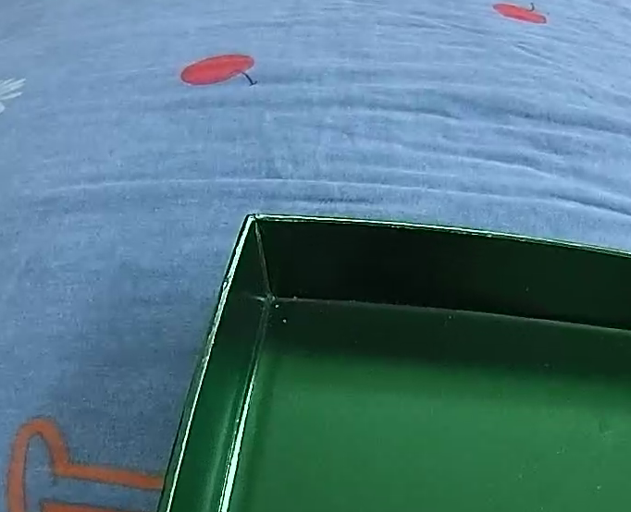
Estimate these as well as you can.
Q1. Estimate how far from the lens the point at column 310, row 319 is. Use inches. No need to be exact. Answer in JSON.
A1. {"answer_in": 7}

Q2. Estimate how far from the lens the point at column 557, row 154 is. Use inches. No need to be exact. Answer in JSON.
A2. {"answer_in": 10}

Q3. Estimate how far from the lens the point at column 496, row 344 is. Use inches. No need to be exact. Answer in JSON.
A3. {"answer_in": 6}

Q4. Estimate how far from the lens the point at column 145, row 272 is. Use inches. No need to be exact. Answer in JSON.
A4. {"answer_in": 8}

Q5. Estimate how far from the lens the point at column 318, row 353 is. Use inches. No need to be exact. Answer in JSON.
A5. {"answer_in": 6}

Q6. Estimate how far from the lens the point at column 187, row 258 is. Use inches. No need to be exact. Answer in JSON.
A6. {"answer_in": 8}

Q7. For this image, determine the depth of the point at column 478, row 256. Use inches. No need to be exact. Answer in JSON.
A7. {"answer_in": 6}

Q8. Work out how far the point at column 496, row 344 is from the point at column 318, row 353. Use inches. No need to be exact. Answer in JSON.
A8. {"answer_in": 2}

